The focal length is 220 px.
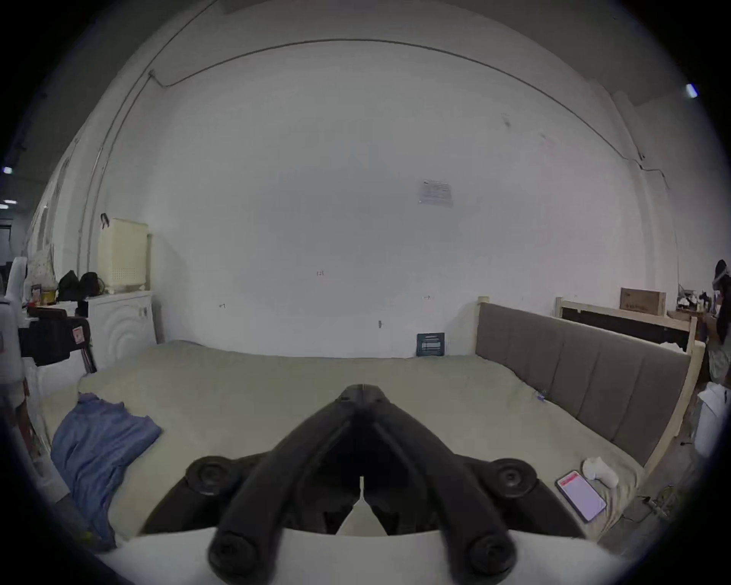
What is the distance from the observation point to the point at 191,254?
44.32 inches

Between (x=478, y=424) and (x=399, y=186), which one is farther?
(x=399, y=186)

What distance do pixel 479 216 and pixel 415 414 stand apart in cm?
119.2

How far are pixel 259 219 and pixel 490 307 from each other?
140.7 centimetres

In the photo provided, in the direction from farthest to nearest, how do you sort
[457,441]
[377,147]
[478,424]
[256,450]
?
1. [377,147]
2. [478,424]
3. [457,441]
4. [256,450]

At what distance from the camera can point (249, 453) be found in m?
0.39

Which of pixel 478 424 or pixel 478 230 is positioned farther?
pixel 478 230

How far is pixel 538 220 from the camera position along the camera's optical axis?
120.8 cm

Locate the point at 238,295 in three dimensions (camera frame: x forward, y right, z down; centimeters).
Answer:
(115.9, -76.2, 1.7)

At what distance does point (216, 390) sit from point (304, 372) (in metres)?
0.40

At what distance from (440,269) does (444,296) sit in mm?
161

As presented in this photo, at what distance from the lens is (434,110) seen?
3.672 ft

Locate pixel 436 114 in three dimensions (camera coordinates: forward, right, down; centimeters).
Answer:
(112.2, 49.2, -124.7)

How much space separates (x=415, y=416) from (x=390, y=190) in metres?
1.13

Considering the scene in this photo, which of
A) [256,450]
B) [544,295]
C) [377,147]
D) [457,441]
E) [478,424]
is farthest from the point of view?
[544,295]

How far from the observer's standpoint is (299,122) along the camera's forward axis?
1.10 metres

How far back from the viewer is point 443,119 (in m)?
1.13

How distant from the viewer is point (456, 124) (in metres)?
1.13

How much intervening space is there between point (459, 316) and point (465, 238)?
47.8 cm

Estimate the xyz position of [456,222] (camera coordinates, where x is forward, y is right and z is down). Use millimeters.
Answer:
(1191, 550, -427)

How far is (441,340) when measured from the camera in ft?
4.05

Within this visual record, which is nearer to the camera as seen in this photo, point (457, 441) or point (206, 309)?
point (457, 441)

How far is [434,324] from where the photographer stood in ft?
4.02
